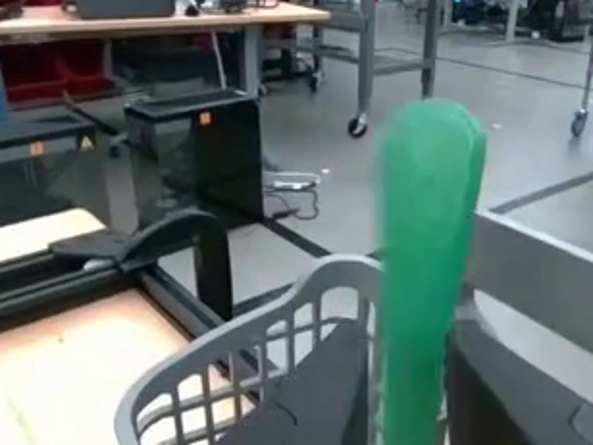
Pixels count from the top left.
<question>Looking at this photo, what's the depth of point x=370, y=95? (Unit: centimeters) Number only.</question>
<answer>414.5</answer>
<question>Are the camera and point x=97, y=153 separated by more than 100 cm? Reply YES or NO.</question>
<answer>YES</answer>
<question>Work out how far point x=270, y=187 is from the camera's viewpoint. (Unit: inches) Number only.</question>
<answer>114.2</answer>
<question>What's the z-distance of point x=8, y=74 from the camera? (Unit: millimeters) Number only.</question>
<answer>3319</answer>
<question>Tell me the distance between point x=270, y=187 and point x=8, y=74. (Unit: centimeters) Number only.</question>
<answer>154.5</answer>
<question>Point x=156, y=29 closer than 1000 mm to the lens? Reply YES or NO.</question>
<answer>NO</answer>
